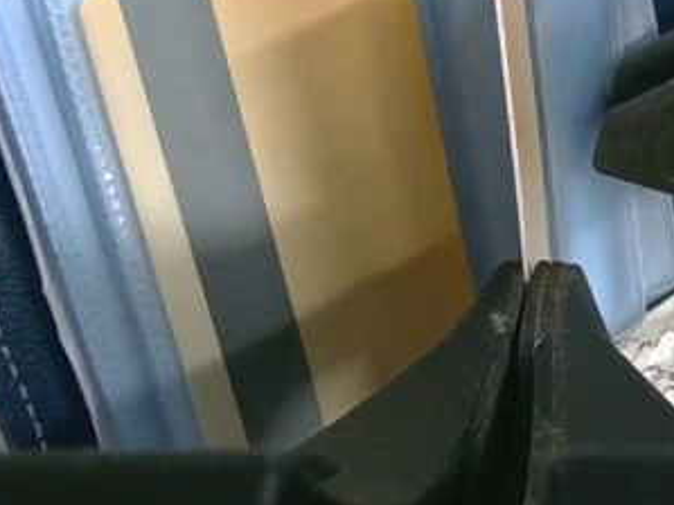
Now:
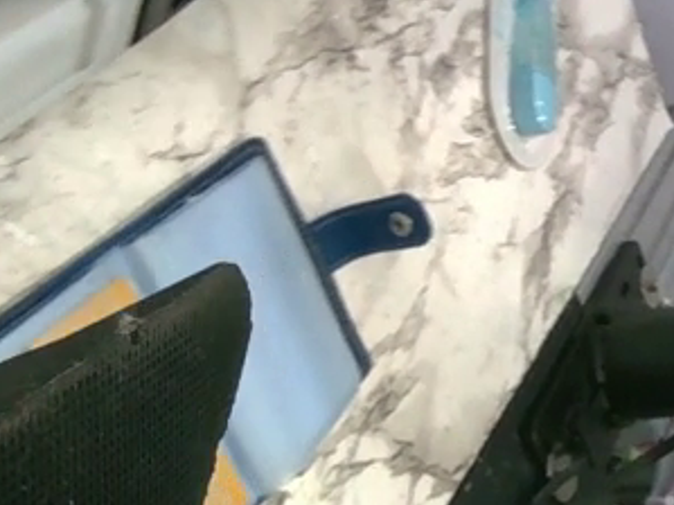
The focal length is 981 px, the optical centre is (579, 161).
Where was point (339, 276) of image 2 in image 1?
out of view
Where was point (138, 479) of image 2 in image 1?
on the gripper
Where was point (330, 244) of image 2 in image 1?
out of view
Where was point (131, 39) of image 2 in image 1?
out of view
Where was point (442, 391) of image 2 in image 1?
out of view
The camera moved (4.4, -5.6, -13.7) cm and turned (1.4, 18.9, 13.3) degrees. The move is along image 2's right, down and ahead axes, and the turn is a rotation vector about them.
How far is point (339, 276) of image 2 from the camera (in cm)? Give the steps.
Same point in image 1: out of view, so can't triangulate
Estimated depth ~ 38.4 cm
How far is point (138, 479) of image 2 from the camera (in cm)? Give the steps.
Same point in image 1: it moves with the camera, so can't triangulate
Estimated depth ~ 11.0 cm
